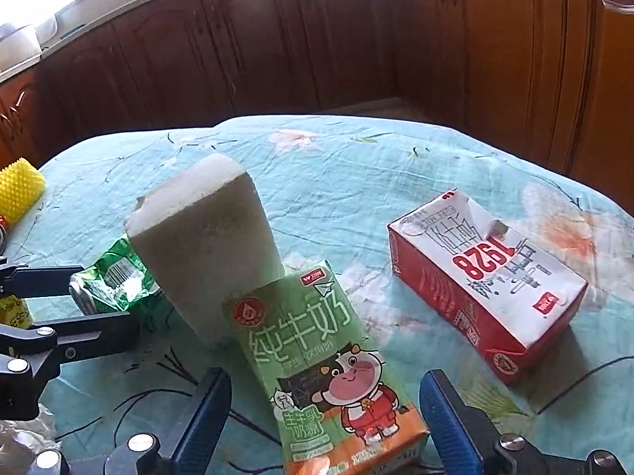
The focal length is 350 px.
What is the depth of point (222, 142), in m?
0.314
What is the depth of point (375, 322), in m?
0.155
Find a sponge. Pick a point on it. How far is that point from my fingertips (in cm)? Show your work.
Where the fingertips would meet: pixel (325, 377), depth ≈ 12.9 cm
Sponge: pixel (200, 233), depth ≈ 11.5 cm
Ahead = object depth − fingertip depth = 11.5 − 12.9 = -1.4 cm
Right of the fingertips ≈ -4.3 cm
Down from the fingertips ≈ -5.3 cm
Total distance = √(ahead² + right² + down²) = √((-1.4)² + (-4.3)² + (-5.3)²) = 7.0 cm
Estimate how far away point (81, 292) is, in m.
0.147
